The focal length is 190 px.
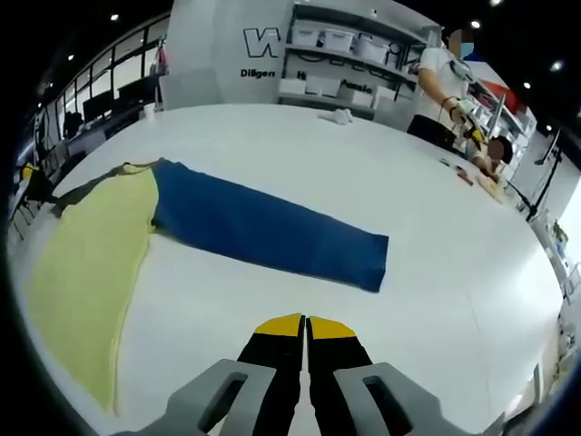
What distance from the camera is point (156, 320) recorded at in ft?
0.419

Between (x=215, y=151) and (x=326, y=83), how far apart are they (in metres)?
1.997

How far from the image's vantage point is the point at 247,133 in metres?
0.463

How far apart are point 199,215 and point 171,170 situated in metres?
0.155

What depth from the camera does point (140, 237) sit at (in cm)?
18.2

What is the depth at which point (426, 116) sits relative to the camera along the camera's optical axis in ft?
2.717

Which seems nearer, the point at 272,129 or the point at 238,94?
the point at 272,129

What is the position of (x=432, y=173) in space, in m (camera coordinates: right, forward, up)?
(0.416, 0.484, 0.172)

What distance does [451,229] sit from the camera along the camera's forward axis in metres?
0.289

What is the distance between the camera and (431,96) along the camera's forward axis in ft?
2.274

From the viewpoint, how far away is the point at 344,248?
0.218 metres

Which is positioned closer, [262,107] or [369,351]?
[369,351]

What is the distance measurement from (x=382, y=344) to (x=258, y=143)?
44.6 centimetres

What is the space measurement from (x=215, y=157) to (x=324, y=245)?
0.943ft

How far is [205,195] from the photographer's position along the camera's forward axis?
25.2 cm

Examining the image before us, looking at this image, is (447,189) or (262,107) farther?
(262,107)

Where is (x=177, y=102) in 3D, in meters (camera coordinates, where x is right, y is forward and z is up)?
(-0.769, 0.824, 0.785)

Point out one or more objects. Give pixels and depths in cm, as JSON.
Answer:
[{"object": "table", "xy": [436, 227], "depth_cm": 28.4}]
